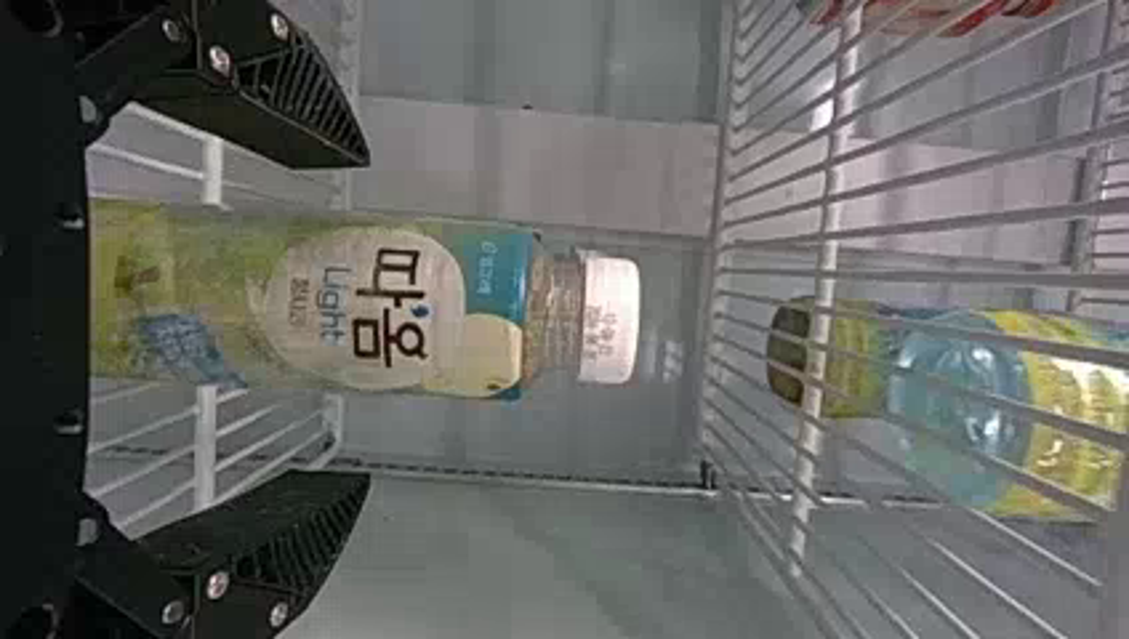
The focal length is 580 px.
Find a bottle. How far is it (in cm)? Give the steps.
Position in the image: (363, 302)
Edges: (358, 389), (367, 213)
Apparent span = sqrt((367 - 358)^2 + (389 - 213)^2) = 176 px
Real span ≈ 5.2 cm
Depth = focal length * real span / apparent span = 580 * 5.2 / 176 = 17.1 cm
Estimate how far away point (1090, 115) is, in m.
0.444
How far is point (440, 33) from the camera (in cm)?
43.7
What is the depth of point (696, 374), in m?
0.458
